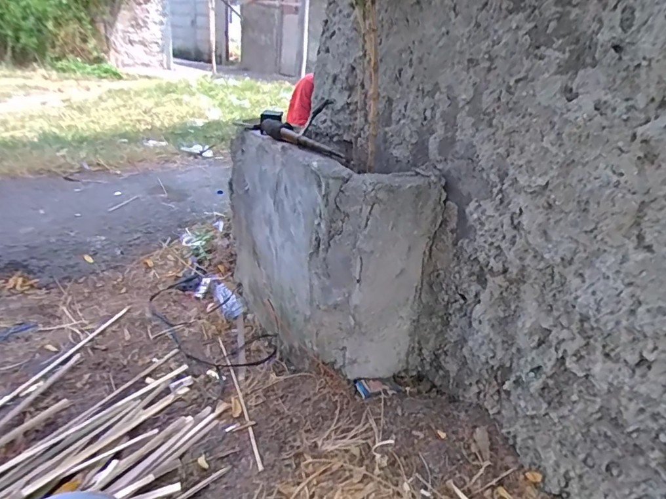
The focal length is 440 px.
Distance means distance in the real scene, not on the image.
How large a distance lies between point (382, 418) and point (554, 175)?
25.28 inches

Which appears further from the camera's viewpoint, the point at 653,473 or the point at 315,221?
the point at 315,221

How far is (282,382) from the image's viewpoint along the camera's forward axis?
3.812ft

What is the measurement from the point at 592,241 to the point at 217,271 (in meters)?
1.27

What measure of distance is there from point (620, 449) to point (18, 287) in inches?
70.64

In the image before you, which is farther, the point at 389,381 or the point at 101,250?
the point at 101,250

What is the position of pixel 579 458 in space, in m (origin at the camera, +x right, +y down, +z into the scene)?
(0.470, 0.398, 0.831)

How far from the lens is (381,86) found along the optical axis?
1.10m

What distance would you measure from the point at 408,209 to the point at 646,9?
20.22 inches

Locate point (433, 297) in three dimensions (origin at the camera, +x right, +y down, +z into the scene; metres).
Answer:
(0.252, 0.120, 1.091)

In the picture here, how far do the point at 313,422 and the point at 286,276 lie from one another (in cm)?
38.5

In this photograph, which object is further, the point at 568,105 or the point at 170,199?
the point at 170,199

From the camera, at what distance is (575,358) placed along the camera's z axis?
2.658 feet

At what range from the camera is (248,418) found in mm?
1072

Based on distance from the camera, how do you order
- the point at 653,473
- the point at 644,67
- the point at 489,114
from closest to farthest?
the point at 644,67 → the point at 653,473 → the point at 489,114

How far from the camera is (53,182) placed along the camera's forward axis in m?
2.40

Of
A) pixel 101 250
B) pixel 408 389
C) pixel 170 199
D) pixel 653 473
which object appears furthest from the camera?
pixel 170 199

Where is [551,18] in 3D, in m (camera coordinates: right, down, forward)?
(0.377, -0.399, 0.752)

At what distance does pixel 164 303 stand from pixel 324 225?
803 mm

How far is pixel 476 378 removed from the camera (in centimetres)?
101.2

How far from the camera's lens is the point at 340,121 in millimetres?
1299

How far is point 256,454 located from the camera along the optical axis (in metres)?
0.98

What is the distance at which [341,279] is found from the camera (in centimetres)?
101.4
